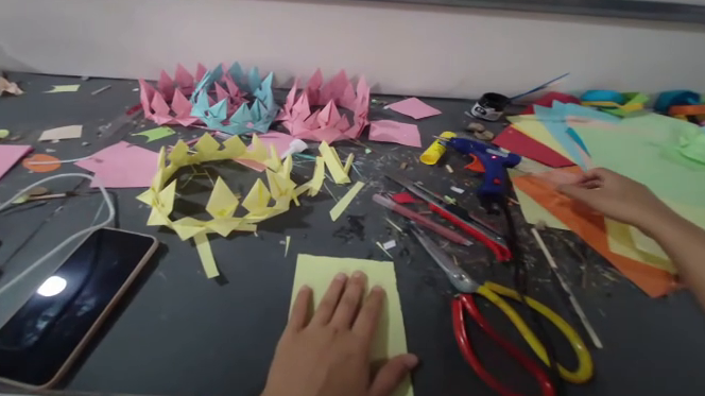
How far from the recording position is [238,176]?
1.501ft

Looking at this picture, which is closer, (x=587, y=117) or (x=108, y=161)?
(x=108, y=161)

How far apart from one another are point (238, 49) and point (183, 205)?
0.38m

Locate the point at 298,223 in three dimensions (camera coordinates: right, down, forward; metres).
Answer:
(-0.067, 0.038, 0.423)

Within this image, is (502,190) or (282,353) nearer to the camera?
(282,353)

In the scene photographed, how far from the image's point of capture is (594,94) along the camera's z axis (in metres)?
0.72

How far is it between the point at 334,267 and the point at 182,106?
38.6cm

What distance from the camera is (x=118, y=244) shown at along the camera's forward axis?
14.05 inches

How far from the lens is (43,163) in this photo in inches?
16.07

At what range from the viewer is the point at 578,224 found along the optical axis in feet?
1.64

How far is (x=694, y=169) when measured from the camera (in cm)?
62.3

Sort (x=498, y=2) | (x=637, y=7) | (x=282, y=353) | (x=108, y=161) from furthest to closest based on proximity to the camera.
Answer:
(x=637, y=7) → (x=498, y=2) → (x=108, y=161) → (x=282, y=353)

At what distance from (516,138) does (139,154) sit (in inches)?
24.65

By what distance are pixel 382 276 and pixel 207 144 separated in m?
0.30

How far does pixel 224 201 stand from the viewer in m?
0.36

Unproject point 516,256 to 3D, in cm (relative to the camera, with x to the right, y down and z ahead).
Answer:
(18.3, 8.0, 44.9)

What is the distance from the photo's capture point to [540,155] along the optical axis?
1.942ft

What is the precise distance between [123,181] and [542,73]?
2.615 feet

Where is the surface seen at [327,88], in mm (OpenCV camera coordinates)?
(-45, -262, 569)

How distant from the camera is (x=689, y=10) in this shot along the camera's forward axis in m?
0.64

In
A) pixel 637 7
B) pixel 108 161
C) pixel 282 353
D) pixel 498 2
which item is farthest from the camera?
pixel 637 7

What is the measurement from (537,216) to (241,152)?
411 millimetres

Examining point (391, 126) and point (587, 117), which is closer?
point (391, 126)
